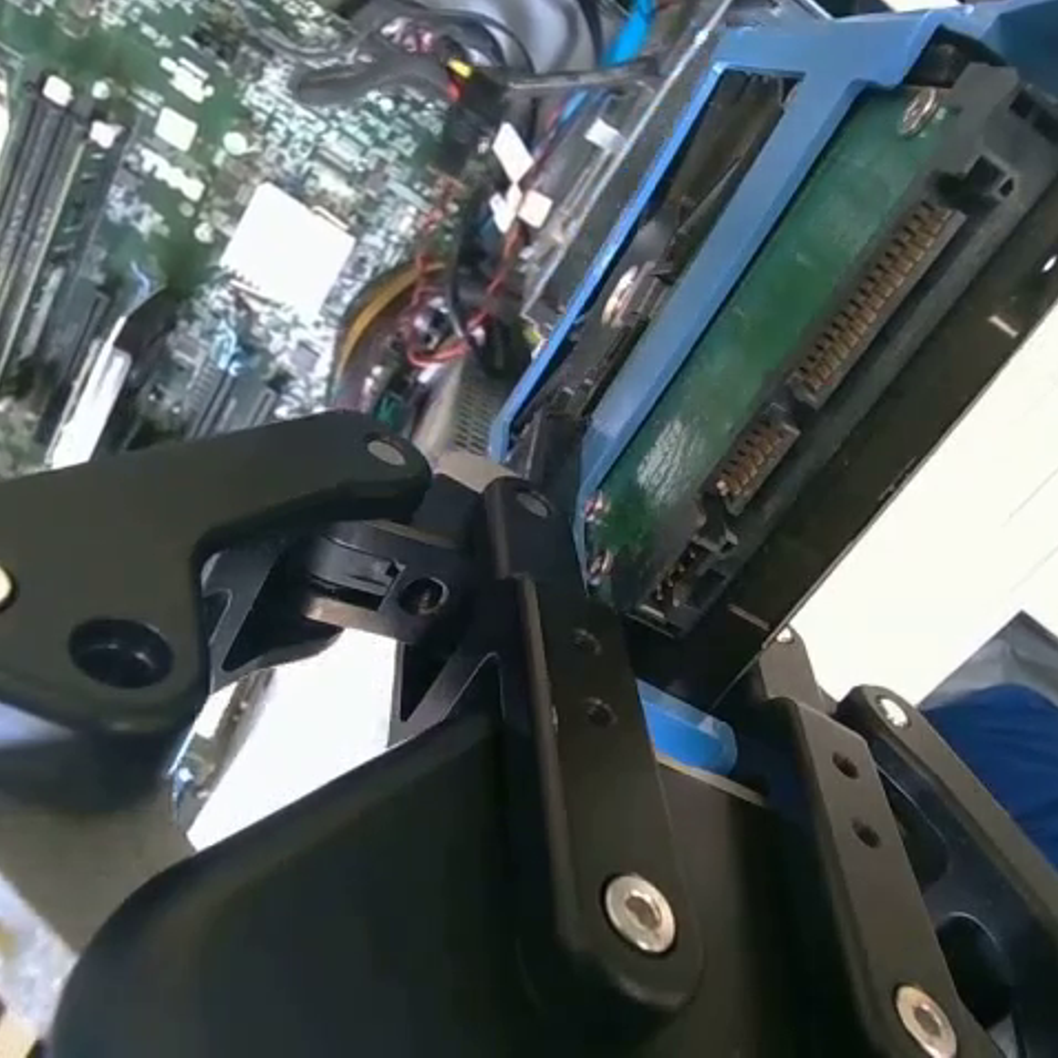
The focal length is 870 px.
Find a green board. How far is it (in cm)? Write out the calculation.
Pixel: (853, 195)
Opposite edges: (611, 562), (900, 129)
Size in pixels = √((900 − 611)² + (562 − 129)²) = 521 px
Physical size ≈ 6.1 cm
Distance from the camera = focal length × physical size ÷ size in pixels = 870 × 6.1 ÷ 521 = 10.2 cm
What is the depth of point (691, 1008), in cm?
6.6
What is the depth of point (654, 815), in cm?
7.2
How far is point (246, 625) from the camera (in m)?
0.093
